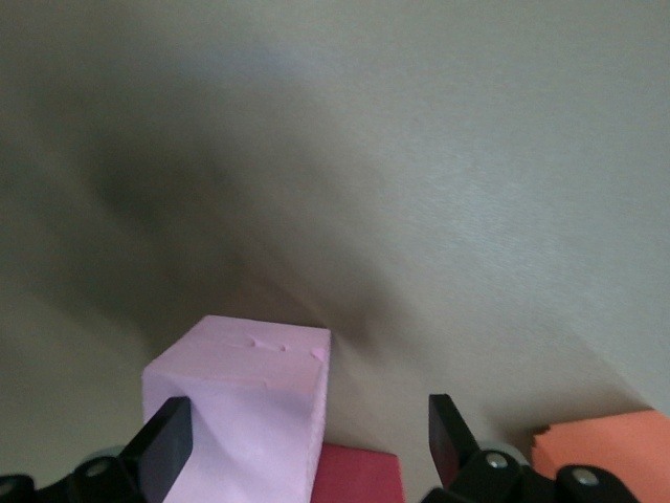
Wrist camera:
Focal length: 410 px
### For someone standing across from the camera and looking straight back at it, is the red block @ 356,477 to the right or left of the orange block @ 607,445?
right

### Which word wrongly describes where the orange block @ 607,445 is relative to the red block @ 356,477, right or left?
left

